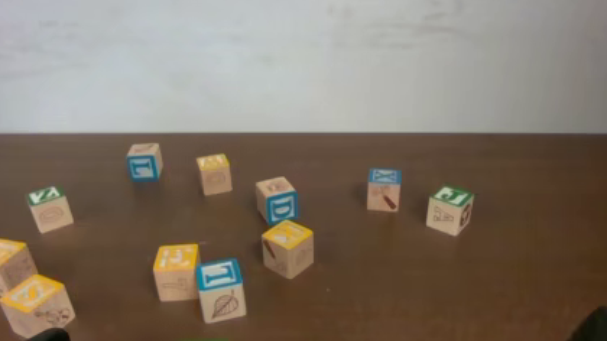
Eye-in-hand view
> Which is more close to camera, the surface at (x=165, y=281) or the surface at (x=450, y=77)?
The surface at (x=165, y=281).
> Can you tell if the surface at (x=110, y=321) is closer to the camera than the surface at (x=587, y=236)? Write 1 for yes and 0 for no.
1
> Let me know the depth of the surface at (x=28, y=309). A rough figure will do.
12in.
